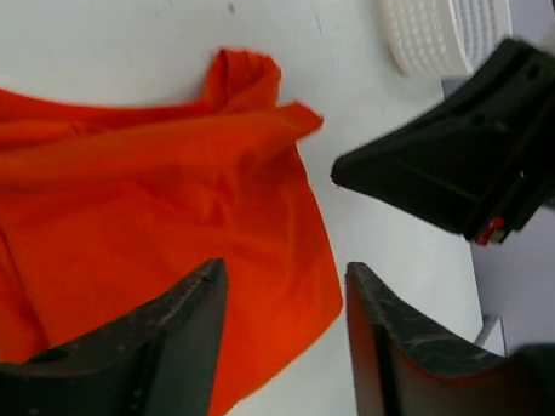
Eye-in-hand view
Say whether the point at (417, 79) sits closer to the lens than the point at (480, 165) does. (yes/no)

no

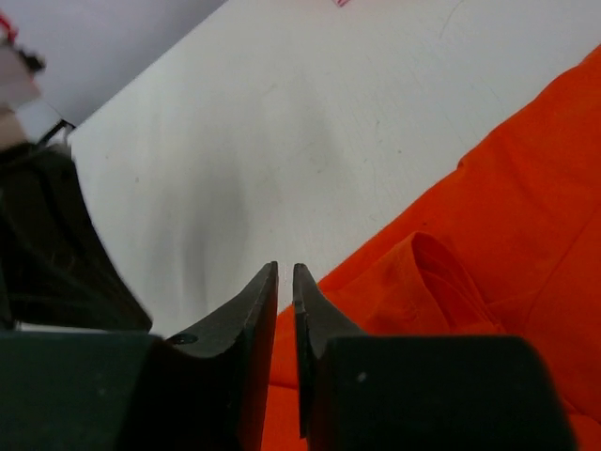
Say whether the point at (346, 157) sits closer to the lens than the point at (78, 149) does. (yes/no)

yes

